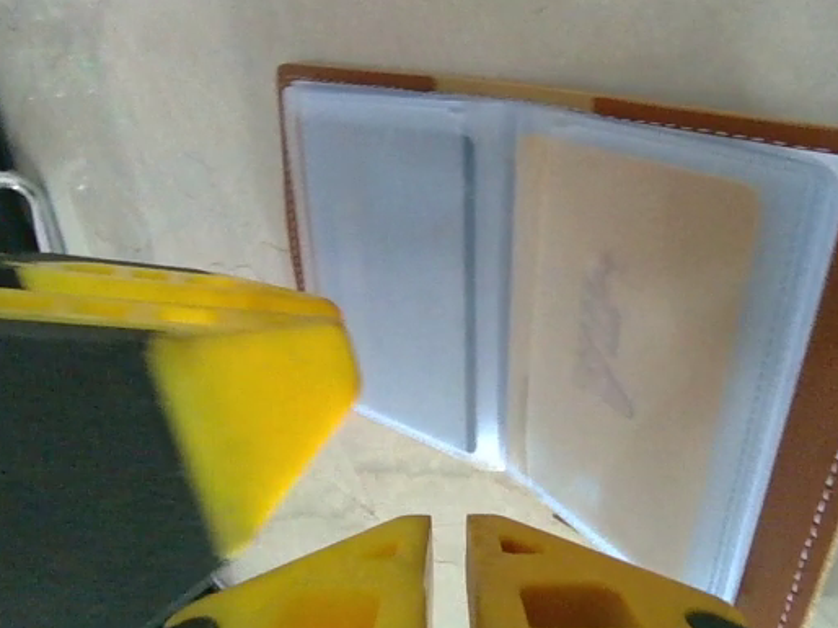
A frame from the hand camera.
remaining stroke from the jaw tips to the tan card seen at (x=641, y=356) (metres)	0.053
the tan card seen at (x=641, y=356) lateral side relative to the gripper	right
